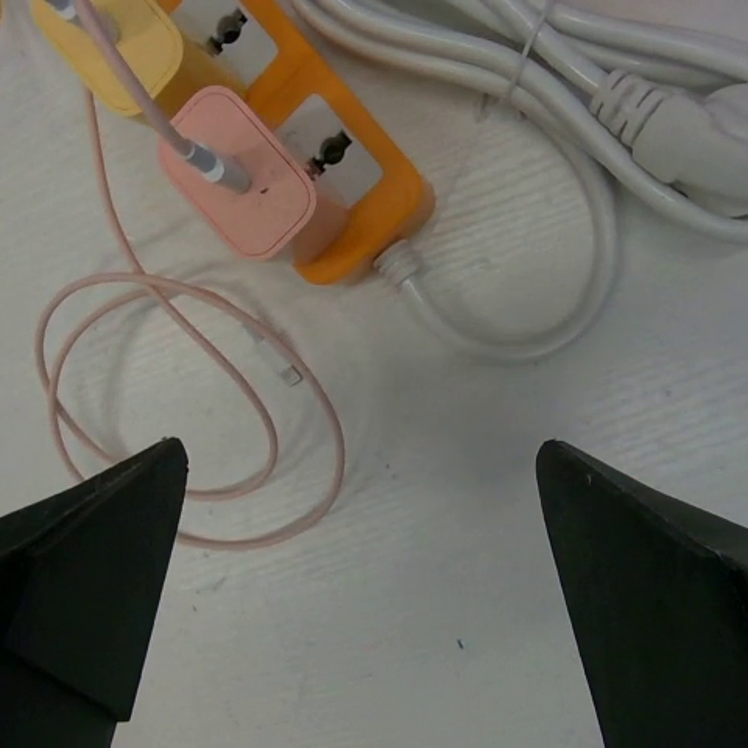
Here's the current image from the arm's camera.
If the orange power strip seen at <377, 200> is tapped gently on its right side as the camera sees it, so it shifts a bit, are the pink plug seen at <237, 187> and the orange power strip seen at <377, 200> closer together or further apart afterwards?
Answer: Closer together
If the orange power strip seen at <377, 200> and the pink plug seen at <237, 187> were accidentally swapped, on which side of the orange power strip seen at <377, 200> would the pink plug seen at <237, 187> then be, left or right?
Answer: Right
